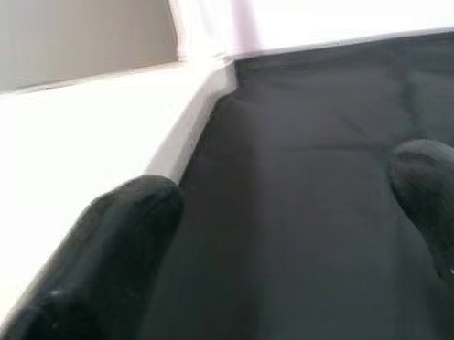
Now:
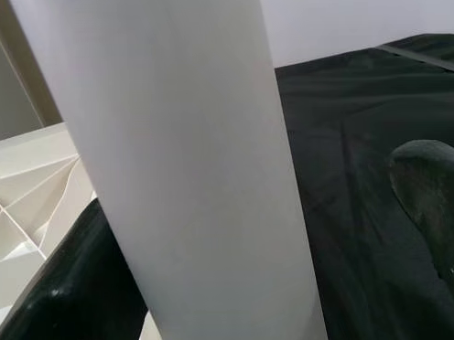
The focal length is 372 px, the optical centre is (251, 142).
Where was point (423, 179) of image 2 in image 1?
on the gripper
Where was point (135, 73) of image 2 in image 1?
out of view
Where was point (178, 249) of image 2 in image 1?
out of view
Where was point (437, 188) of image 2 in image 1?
on the gripper
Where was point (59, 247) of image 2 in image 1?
on the gripper
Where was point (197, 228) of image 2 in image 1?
out of view
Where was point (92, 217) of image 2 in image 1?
on the gripper
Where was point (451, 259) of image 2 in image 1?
on the gripper
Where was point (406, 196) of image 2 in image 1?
on the gripper
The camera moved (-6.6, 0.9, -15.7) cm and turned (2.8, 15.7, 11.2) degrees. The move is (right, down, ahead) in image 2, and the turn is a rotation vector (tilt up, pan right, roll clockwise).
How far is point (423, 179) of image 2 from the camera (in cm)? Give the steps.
Match in image 1: it moves with the camera, so can't triangulate
Depth ~ 8.1 cm
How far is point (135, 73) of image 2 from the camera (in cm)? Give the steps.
Match in image 1: out of view, so can't triangulate
Depth ~ 5.0 cm
